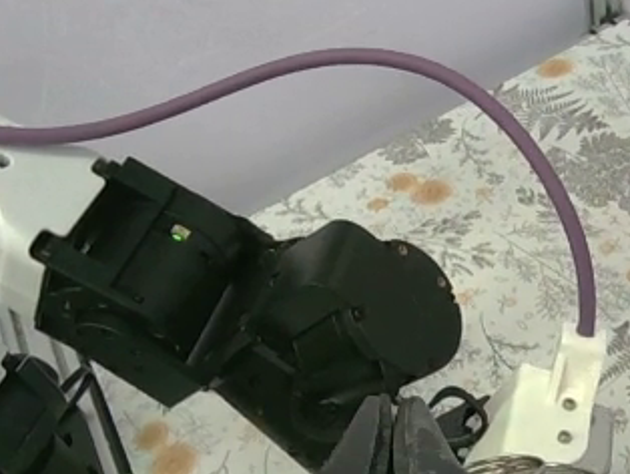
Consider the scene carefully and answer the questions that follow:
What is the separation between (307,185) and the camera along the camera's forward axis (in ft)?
3.058

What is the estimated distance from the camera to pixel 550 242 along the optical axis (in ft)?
2.188

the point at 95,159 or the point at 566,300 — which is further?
the point at 566,300

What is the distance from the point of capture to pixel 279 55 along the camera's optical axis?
0.843 meters

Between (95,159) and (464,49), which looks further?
(464,49)

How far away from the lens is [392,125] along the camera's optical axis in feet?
3.080

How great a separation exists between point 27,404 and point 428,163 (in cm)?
45.7

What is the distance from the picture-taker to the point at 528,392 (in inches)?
13.03

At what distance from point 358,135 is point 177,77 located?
0.221 metres

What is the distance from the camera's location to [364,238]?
30.2cm

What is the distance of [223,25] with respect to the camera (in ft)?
2.646

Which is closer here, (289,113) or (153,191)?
(153,191)

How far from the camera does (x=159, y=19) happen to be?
77.9 cm

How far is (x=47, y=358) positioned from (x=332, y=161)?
378mm

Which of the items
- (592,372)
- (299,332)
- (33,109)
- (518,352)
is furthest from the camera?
(33,109)

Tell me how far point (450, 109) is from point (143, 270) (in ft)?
2.230

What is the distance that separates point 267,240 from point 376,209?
17.01 inches

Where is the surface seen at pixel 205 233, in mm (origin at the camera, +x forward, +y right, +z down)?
(337, -45, -1)

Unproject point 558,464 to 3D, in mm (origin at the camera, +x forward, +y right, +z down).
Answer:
(316, 103, 96)

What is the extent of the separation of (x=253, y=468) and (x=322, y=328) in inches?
12.42

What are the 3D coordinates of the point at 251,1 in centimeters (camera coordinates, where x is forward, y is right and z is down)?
(80.6, -5.9, -22.9)

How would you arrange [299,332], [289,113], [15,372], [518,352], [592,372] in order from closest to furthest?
1. [299,332]
2. [592,372]
3. [15,372]
4. [518,352]
5. [289,113]

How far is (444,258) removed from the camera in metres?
0.694
